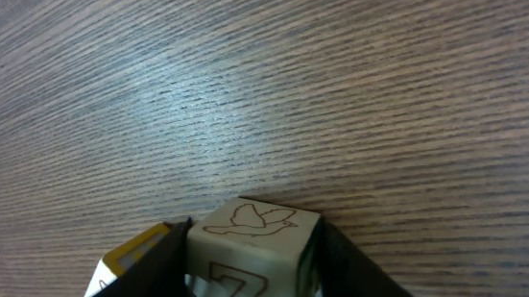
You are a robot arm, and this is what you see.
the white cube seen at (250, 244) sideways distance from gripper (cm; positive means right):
-0.1
